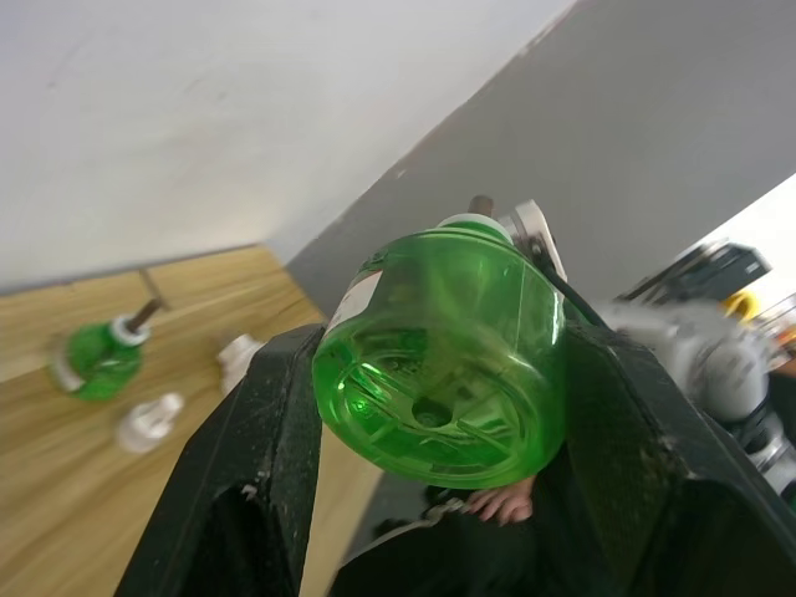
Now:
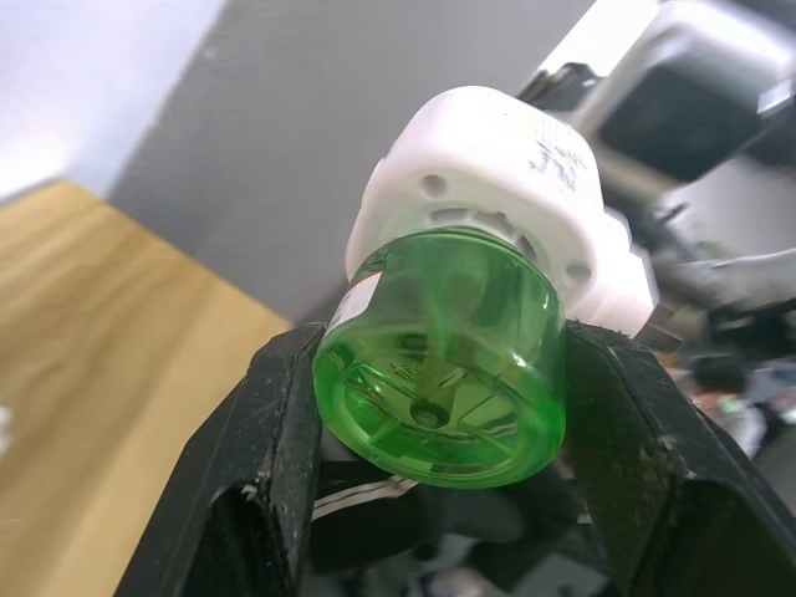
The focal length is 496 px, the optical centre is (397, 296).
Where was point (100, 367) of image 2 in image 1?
hidden
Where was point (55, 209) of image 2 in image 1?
[251, 266]
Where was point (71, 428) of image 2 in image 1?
hidden
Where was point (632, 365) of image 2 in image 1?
on the gripper
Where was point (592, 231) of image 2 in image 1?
moved
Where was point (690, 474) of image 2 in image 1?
on the gripper
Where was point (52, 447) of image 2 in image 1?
hidden
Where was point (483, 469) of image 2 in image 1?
on the gripper
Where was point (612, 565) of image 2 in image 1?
on the gripper
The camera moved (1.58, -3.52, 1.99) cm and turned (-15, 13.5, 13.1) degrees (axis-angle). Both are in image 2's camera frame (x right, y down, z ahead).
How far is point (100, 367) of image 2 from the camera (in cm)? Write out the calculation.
In image 1: hidden, so can't triangulate
Depth by eye: about 37.9 cm
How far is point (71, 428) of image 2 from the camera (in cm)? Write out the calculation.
In image 1: hidden, so can't triangulate
Depth by eye: about 32.8 cm
